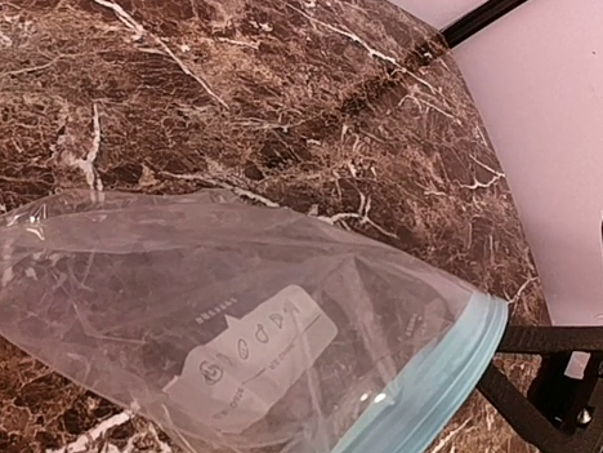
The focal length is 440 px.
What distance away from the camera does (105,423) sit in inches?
7.75

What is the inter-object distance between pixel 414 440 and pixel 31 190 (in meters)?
0.23

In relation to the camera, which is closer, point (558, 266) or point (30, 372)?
point (30, 372)

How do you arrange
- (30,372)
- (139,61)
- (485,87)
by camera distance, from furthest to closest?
(485,87)
(139,61)
(30,372)

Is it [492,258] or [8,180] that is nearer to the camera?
[8,180]

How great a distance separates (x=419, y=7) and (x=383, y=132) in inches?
16.02

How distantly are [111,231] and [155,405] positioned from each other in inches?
3.85

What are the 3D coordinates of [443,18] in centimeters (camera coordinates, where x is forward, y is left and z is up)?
(75.8, -26.8, 40.2)

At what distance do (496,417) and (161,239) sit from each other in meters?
0.39

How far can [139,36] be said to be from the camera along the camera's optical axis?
30.1 centimetres

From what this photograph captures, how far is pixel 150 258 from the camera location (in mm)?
238

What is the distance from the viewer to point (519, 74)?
71.2cm

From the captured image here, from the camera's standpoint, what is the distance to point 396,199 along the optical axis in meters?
0.43

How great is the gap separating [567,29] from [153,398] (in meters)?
0.82

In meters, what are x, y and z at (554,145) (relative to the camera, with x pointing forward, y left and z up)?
(0.665, -0.432, 0.145)

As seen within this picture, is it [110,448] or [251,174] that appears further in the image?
[251,174]

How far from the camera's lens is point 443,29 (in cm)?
79.2

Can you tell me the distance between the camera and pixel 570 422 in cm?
14.0

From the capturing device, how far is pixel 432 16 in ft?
2.45

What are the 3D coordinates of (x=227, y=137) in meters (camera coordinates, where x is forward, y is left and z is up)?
(0.321, 0.055, 0.066)

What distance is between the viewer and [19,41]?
236 millimetres

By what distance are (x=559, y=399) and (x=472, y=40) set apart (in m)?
0.77

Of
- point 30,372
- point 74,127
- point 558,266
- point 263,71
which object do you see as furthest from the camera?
point 558,266
